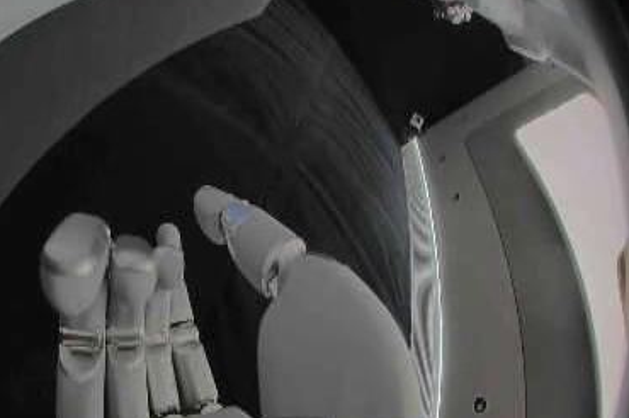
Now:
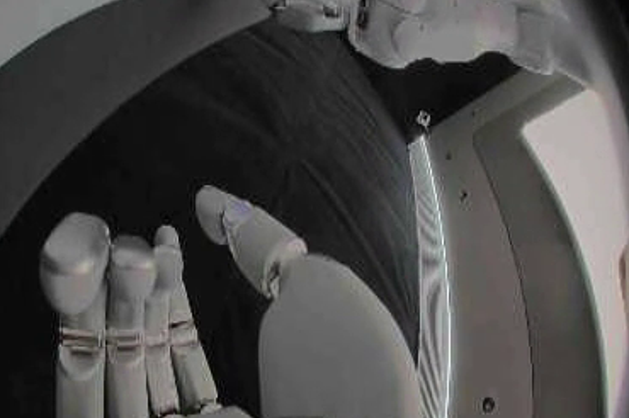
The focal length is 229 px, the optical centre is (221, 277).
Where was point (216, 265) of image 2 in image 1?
[205, 265]
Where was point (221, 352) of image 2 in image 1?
[210, 353]
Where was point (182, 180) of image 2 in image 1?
[171, 178]
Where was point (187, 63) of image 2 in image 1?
[179, 61]
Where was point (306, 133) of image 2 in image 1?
[299, 132]
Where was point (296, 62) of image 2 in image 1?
[289, 61]
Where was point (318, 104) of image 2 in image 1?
[311, 104]
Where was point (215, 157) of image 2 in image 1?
[205, 155]
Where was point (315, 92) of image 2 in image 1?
[308, 92]
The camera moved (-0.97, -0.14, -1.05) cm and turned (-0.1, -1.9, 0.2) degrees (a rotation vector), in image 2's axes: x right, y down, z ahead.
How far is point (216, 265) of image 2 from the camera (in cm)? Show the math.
Match in image 1: (205, 265)
Lens distortion: small
Without the rotation = (205, 265) rotated by (0.1, 1.9, -0.2) degrees = (213, 265)
Disparity in x = 213 - 216 = -3 px, too small to triangulate
Depth ~ 61.7 cm
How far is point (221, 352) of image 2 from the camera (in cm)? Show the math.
Match in image 1: (210, 353)
Lens distortion: too large to triangulate
Depth ~ 57.2 cm
